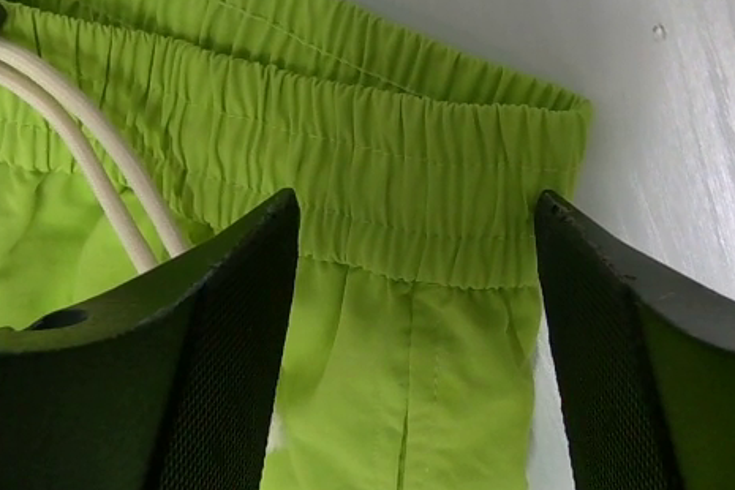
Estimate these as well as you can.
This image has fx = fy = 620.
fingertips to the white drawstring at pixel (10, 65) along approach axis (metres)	0.05
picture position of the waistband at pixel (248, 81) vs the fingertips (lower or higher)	higher
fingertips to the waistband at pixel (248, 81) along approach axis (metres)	0.04
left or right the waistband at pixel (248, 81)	left
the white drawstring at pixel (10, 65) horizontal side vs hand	left
